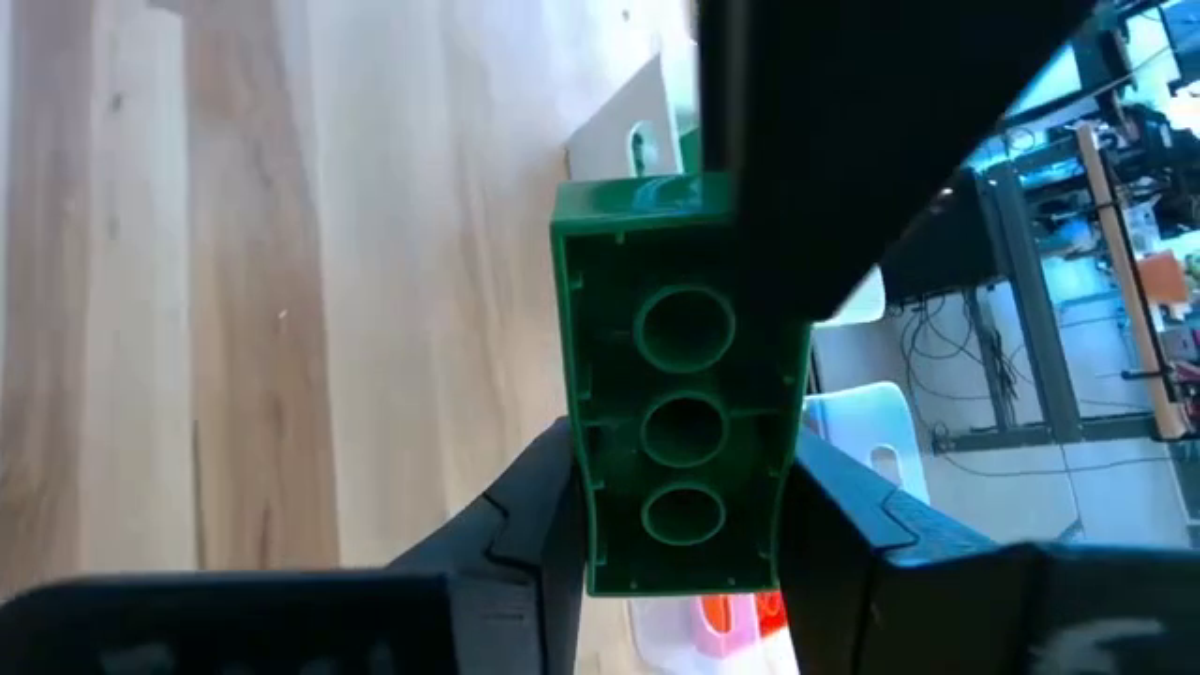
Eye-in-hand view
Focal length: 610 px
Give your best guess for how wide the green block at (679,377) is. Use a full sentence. The green block at (679,377) has a width of 30 mm.
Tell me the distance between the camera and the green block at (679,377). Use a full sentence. From the lens, the green block at (679,377) is about 79 mm away.
